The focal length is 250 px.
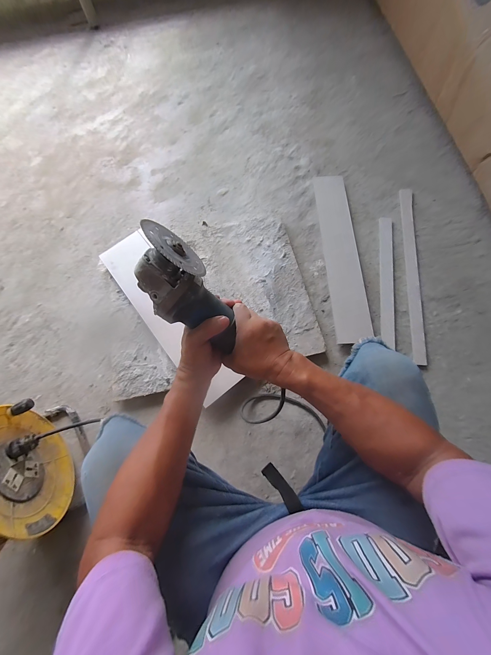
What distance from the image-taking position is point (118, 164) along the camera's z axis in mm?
994

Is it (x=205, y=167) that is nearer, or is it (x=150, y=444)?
(x=150, y=444)

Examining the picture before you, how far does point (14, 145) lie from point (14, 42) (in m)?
0.75

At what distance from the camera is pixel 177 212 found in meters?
0.90

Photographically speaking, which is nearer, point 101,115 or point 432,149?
point 432,149

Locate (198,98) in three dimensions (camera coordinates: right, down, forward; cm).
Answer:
(-20.6, -100.9, 110.8)

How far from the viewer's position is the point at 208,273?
78.4 cm

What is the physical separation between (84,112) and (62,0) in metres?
0.78

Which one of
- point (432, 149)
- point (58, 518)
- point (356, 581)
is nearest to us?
point (356, 581)

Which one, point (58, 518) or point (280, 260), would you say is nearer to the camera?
point (58, 518)

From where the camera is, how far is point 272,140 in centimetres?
100.3

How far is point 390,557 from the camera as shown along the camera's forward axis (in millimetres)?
218

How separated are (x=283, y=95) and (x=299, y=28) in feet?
1.73

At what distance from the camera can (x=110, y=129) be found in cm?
108.2

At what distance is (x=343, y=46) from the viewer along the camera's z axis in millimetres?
1226

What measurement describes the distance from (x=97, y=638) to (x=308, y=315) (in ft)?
2.22

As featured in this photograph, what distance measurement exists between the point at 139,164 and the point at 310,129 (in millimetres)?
702

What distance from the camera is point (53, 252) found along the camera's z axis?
35.33 inches

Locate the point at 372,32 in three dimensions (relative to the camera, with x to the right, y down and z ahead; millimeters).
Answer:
(606, -1411, 1202)

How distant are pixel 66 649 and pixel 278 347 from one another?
0.34 m

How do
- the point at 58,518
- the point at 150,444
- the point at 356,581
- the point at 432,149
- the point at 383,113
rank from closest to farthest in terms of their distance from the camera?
the point at 356,581
the point at 150,444
the point at 58,518
the point at 432,149
the point at 383,113

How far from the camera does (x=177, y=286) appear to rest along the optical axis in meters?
0.33

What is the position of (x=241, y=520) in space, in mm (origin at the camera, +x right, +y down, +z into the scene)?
(-5, 293, 381)
